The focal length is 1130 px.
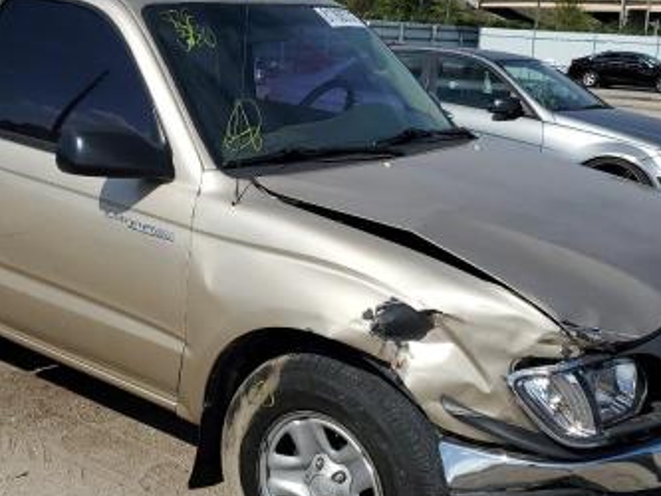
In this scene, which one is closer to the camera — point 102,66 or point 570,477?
point 570,477

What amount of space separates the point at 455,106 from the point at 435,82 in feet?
1.10

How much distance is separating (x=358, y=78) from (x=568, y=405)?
2.01 meters

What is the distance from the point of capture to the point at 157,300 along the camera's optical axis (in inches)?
153

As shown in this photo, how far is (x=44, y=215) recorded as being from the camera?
13.8 ft

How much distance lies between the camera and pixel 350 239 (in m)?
3.47

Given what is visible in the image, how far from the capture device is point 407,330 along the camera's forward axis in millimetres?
3237

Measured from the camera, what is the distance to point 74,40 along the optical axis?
4.34 metres

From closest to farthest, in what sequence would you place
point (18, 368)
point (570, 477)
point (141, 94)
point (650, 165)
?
1. point (570, 477)
2. point (141, 94)
3. point (18, 368)
4. point (650, 165)

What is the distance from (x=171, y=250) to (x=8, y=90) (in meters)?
1.18

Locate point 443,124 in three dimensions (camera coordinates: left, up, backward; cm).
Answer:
(-48, 53, -492)

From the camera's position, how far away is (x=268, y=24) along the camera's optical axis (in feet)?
14.9

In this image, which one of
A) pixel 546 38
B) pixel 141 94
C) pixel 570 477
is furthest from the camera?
pixel 546 38

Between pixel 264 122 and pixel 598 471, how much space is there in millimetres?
1749

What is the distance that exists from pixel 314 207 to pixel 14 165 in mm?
1365

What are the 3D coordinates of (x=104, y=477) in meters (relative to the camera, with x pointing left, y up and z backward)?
(0.87, -0.89, -4.32)

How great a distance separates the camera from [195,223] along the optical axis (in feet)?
12.3

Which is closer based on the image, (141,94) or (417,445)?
(417,445)

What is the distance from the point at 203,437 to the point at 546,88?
290 inches

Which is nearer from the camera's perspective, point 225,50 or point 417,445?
point 417,445

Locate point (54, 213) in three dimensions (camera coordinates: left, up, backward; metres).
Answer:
(1.03, 0.13, -4.18)

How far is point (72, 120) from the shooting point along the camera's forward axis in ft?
13.8

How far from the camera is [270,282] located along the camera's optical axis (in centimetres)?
354
